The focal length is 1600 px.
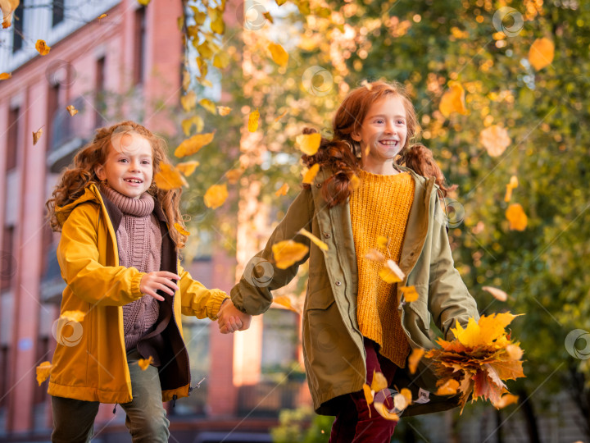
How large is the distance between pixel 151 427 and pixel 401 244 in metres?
1.21

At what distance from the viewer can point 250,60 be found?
24208 millimetres

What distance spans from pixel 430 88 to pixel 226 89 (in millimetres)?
5742

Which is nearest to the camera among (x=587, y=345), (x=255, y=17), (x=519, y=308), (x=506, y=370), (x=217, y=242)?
(x=506, y=370)

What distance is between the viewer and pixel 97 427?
111ft

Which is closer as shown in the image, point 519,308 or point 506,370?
point 506,370

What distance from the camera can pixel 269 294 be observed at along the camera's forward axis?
20.3 feet

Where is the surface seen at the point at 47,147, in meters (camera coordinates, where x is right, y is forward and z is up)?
(-5.95, 38.57, 1.78)

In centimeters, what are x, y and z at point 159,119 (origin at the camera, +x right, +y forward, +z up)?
(-229, 2708, 172)

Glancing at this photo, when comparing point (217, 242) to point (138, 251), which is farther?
point (217, 242)

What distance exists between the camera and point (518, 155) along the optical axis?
15339 millimetres

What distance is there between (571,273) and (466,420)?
1219 centimetres

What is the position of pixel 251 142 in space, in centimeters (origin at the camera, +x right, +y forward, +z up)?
(-66, 2421, 120)

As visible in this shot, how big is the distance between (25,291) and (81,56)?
6455 millimetres

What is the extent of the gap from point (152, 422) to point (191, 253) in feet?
66.8

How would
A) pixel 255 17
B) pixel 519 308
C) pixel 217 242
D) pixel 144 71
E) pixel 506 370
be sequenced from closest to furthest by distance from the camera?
pixel 506 370, pixel 255 17, pixel 519 308, pixel 217 242, pixel 144 71

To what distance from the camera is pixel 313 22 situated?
2248cm

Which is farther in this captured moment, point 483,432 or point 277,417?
point 277,417

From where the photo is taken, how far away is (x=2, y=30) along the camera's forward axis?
720 centimetres

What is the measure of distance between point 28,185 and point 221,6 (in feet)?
114

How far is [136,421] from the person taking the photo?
5707mm

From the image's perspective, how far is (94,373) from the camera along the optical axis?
19.1 feet

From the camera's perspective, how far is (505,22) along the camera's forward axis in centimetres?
1557
